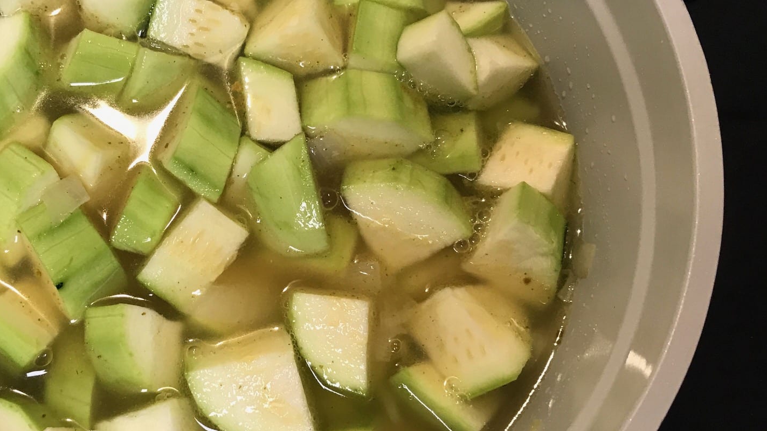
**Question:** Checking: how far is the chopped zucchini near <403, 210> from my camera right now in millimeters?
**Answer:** Approx. 295 mm.

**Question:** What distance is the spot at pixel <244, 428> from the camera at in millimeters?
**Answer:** Approx. 284 mm.

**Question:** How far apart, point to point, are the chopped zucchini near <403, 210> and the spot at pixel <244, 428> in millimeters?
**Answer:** Approx. 82 mm.

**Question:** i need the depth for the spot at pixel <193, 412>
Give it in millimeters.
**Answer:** Approx. 289 mm.

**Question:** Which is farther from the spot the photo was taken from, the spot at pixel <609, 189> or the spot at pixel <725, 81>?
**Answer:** The spot at pixel <725, 81>.

